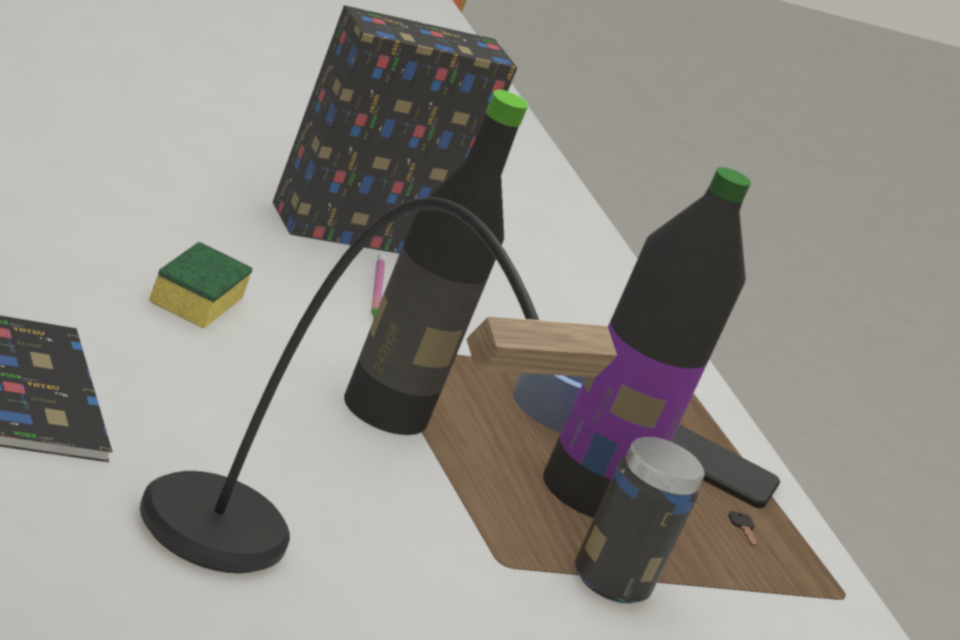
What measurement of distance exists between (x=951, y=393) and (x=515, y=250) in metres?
2.75

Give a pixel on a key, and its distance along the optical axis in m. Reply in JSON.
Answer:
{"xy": [743, 524], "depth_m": 2.049}

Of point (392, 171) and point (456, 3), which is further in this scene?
point (456, 3)

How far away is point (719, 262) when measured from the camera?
6.156 ft

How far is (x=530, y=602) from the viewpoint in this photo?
181.5cm

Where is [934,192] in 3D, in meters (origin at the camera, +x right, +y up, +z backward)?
(1.192, 0.334, -6.151)

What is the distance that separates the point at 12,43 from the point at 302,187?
1.281 feet

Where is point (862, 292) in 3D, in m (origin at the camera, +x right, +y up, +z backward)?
(0.866, 0.062, -5.312)

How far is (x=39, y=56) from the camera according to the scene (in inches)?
94.57

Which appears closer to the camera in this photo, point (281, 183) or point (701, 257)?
point (701, 257)

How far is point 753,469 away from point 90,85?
2.576 feet

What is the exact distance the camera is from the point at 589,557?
185.4 centimetres

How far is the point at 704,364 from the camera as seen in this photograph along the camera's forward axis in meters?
1.93

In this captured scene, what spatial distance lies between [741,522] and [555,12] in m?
4.39

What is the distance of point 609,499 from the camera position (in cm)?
183.9

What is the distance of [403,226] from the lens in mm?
2281

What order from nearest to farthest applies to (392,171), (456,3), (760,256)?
1. (392,171)
2. (456,3)
3. (760,256)

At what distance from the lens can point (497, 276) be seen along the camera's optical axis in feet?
7.66

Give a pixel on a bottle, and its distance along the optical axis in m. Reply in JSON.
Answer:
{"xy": [655, 342], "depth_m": 1.898}
